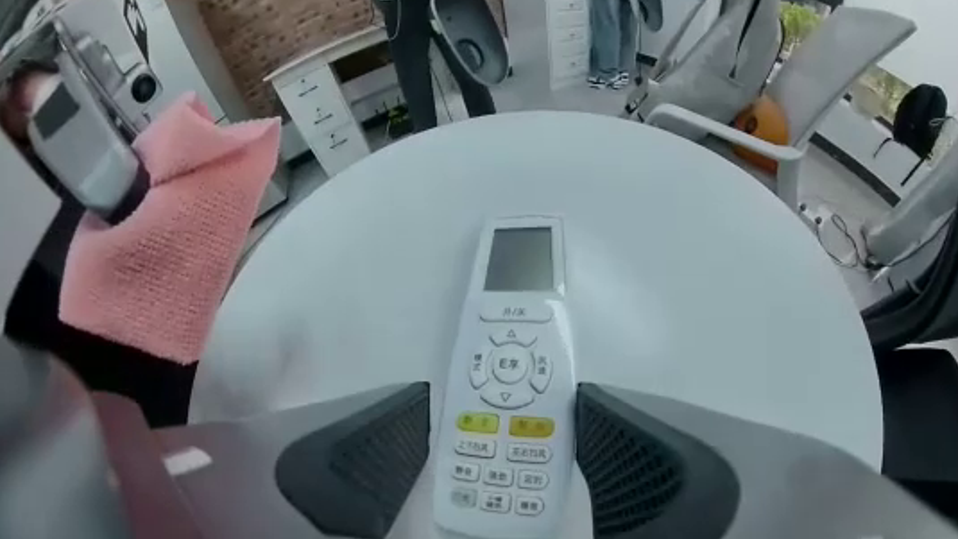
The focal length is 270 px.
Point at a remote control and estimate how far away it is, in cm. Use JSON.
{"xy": [502, 475], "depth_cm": 7.6}
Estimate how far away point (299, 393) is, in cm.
12.9
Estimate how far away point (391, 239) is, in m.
0.192
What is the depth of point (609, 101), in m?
1.759
